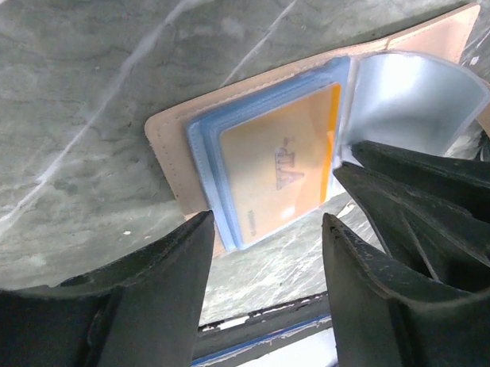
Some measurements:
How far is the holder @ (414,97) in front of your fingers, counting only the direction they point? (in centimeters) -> 6
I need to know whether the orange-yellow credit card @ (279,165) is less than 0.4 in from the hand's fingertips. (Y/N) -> N
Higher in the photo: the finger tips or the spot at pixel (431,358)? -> the finger tips
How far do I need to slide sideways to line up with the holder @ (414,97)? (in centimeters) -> right by 7
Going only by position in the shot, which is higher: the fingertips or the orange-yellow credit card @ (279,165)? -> the orange-yellow credit card @ (279,165)
